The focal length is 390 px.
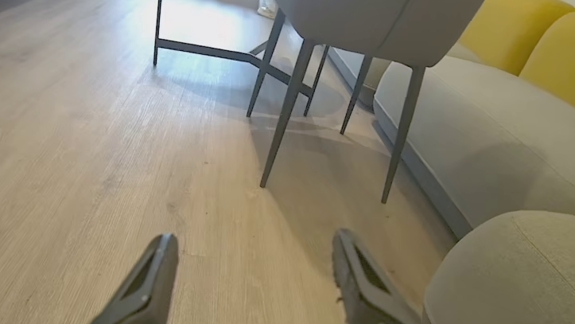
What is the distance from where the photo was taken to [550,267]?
0.509 metres

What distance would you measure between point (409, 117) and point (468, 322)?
67.2 cm

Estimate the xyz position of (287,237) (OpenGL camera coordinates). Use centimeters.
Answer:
(-0.1, -18.6, -95.0)

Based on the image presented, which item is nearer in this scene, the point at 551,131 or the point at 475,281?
the point at 475,281

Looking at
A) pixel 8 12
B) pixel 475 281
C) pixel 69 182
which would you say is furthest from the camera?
pixel 8 12

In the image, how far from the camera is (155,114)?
1.345 meters

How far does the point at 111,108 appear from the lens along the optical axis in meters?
1.311

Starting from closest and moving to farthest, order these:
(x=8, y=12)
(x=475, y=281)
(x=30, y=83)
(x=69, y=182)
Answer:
(x=475, y=281)
(x=69, y=182)
(x=30, y=83)
(x=8, y=12)

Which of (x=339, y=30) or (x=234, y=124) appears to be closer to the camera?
(x=339, y=30)

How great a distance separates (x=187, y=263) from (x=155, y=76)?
108.1cm

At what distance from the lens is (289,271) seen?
2.781 ft

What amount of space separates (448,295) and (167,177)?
0.739 meters

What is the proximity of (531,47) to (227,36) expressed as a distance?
1.616m

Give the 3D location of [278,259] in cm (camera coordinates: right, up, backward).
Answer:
(-2.1, -22.2, -87.1)

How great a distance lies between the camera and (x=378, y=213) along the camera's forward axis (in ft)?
3.749

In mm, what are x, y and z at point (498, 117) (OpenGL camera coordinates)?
(560, 118, -1075)

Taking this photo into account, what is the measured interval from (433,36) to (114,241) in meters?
0.876

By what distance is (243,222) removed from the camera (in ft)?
3.143

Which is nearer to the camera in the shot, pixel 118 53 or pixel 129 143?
pixel 129 143

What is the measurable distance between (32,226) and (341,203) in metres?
0.787

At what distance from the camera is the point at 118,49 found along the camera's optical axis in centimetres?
183.0

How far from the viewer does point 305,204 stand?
43.10 inches

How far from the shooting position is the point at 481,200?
3.288 ft
